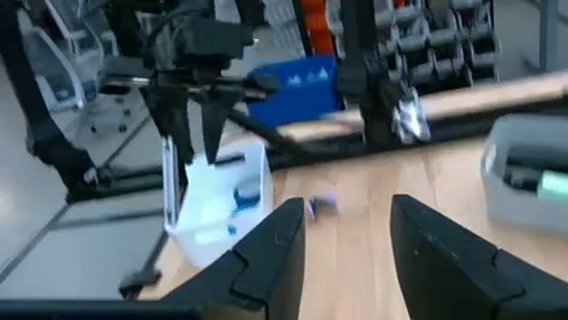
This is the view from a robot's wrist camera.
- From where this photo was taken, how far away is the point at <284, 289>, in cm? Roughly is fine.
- 7 cm.
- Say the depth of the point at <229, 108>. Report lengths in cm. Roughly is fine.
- 44 cm.
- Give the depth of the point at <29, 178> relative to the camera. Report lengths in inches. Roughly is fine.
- 124 in.
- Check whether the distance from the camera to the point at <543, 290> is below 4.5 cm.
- No.
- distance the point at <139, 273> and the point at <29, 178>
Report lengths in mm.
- 3008 mm.
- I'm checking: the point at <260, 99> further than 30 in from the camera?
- No.
